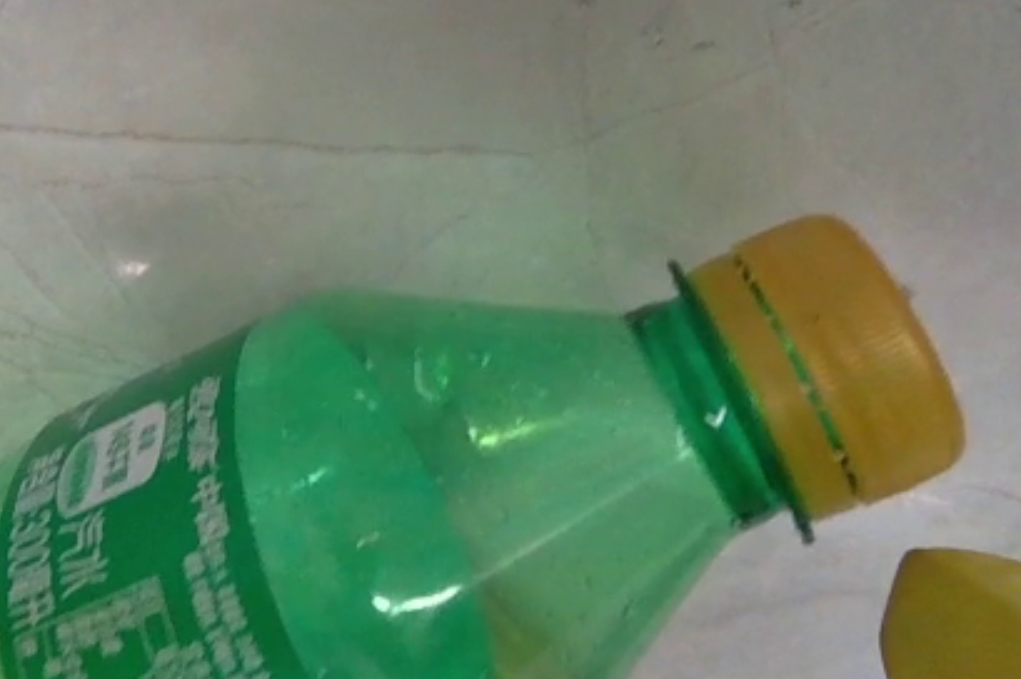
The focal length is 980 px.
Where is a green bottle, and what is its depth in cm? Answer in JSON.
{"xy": [338, 570], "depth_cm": 9.2}
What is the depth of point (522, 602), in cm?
9.4
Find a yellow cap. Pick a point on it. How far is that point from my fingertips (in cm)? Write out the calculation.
Where the fingertips would meet: at (391, 606), depth ~ 9.3 cm
Yellow cap: at (837, 363), depth ~ 9.3 cm
Forward = object depth - fingertip depth = 9.3 - 9.3 = 0.0 cm
Right of the fingertips ~ 4.3 cm
Down from the fingertips ~ -2.3 cm
Distance = sqrt(forward**2 + right**2 + down**2) = sqrt(0.0**2 + 4.3**2 + (-2.3)**2) = 4.9 cm
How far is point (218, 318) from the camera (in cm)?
14.2
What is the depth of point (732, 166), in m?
0.13
